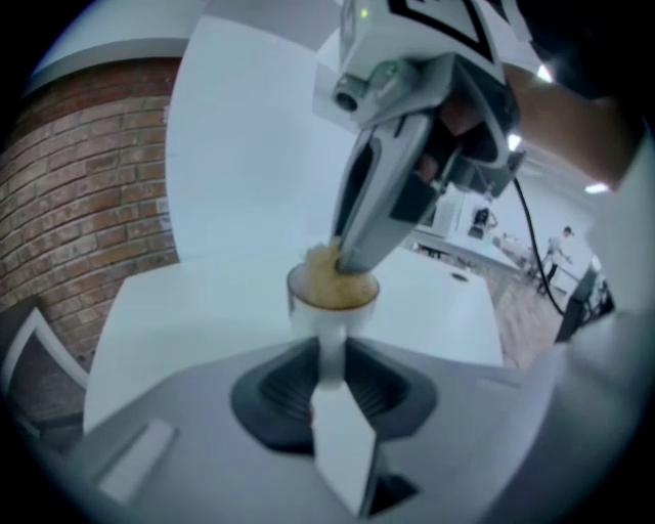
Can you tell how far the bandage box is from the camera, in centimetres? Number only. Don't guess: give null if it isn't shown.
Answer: null
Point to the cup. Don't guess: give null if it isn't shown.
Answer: column 307, row 307
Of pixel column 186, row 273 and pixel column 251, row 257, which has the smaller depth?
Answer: pixel column 186, row 273
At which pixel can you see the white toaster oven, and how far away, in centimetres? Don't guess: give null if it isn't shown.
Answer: null
